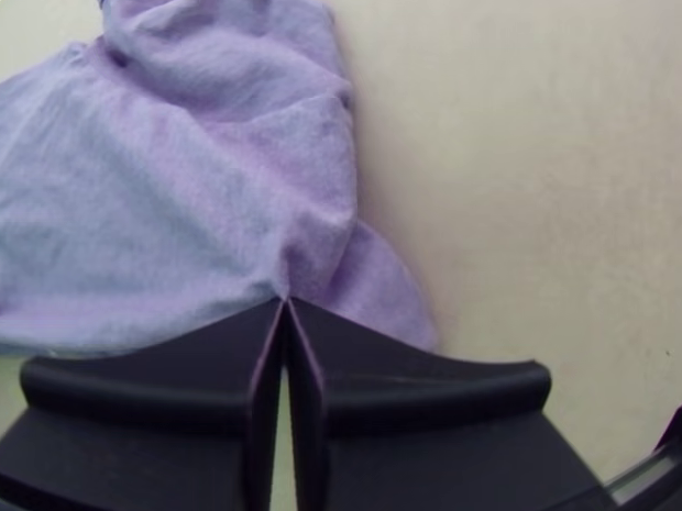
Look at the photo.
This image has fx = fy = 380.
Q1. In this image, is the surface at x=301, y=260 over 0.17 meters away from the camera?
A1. Nope.

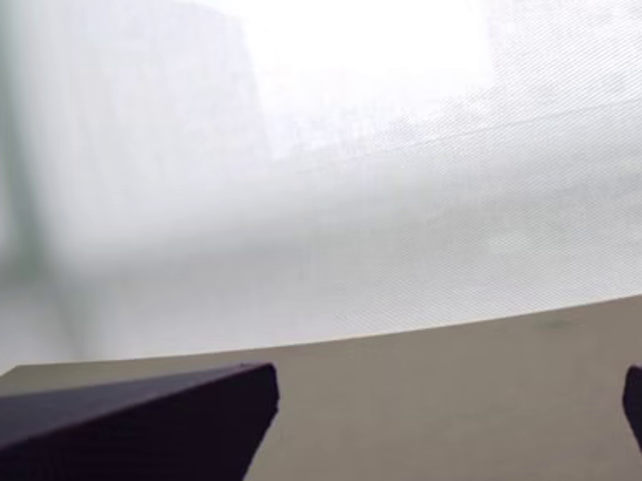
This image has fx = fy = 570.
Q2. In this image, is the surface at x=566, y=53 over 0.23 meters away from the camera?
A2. Yep.

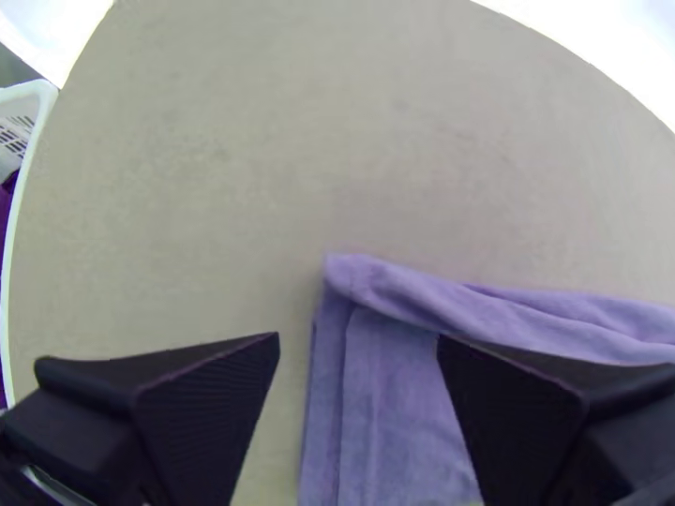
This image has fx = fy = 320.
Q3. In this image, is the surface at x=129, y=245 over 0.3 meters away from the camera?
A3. Nope.

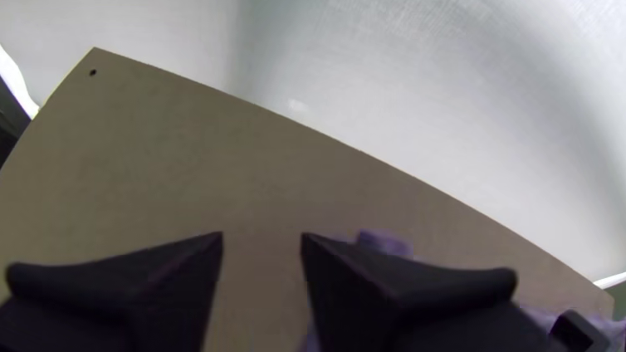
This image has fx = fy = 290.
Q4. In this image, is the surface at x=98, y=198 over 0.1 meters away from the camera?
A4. Yep.

